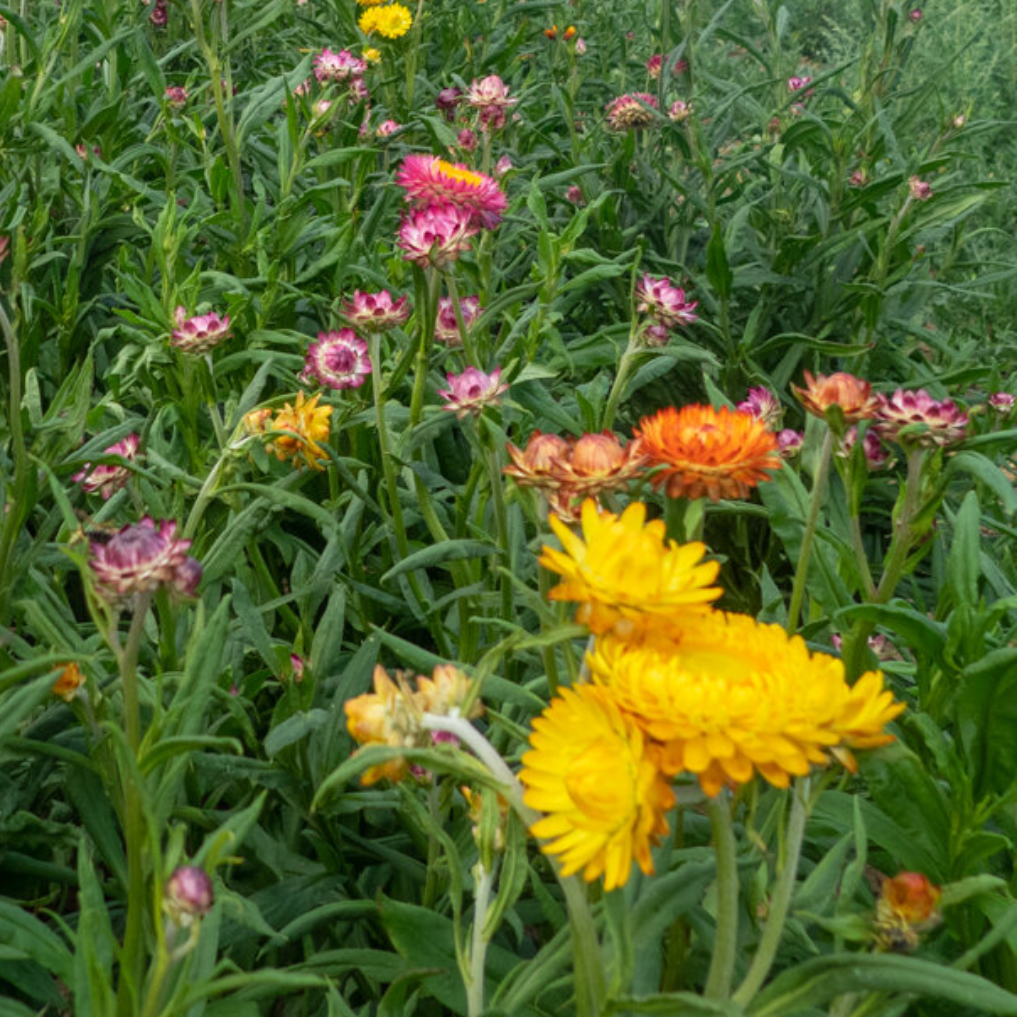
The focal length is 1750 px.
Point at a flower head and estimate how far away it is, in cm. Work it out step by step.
Pixel: (742, 699)
Edges: (591, 672), (884, 726)
Span in the image = sqrt((884 - 591)^2 + (726 - 672)^2) = 298 px
True span ≈ 6.8 cm
Depth = focal length * true span / span in the image = 1750 * 6.8 / 298 = 39.9 cm
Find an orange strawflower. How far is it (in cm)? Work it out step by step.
Pixel: (707, 452)
Edges: (638, 442), (781, 461)
Span in the image = sqrt((781 - 638)^2 + (461 - 442)^2) = 144 px
True span ≈ 4.2 cm
Depth = focal length * true span / span in the image = 1750 * 4.2 / 144 = 51.0 cm
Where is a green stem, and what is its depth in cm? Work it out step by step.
Pixel: (778, 898)
Edges: (742, 1007), (808, 781)
Span in the image = sqrt((808 - 742)^2 + (1007 - 781)^2) = 235 px
True span ≈ 5.9 cm
Depth = focal length * true span / span in the image = 1750 * 5.9 / 235 = 43.9 cm
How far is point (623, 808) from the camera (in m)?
0.392
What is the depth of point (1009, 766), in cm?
54.5
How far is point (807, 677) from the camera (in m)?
0.406
